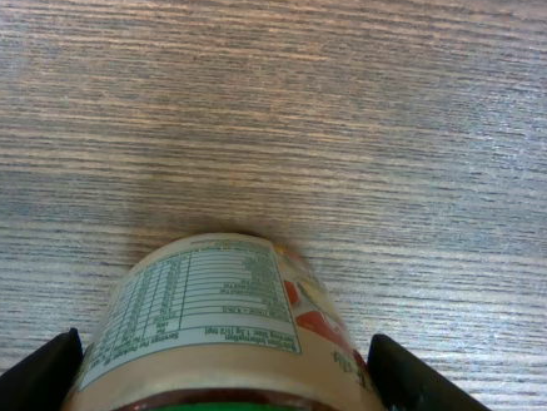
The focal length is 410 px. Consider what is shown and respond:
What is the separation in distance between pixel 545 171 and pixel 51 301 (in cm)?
14.3

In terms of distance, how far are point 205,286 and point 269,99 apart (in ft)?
0.159

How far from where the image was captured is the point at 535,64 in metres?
0.108

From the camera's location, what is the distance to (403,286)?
0.126 meters

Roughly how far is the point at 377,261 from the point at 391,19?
0.064m

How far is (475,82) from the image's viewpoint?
0.352ft

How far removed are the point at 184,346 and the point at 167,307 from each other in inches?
0.51

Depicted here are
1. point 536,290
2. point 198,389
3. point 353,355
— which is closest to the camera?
point 198,389

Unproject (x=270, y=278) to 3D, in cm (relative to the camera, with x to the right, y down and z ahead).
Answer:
(-0.1, 1.6, 9.1)

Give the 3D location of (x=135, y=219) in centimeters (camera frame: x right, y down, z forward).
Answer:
(-3.8, 0.4, 10.8)

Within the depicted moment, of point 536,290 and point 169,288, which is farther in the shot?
point 536,290

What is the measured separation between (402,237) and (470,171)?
0.98 inches

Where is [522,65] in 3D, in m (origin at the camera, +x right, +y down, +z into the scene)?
(0.061, -0.034, 0.107)

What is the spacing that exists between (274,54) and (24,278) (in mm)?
93

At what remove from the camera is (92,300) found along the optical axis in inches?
4.50

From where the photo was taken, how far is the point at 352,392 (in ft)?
0.233

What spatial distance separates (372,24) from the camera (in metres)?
0.099

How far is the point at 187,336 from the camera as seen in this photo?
0.229 ft

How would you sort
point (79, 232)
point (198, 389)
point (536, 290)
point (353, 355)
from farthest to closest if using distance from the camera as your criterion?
point (536, 290), point (79, 232), point (353, 355), point (198, 389)

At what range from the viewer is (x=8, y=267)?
0.353ft

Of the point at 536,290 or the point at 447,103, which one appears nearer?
the point at 447,103

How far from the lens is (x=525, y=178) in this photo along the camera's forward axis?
118 millimetres

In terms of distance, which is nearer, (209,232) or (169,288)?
(169,288)
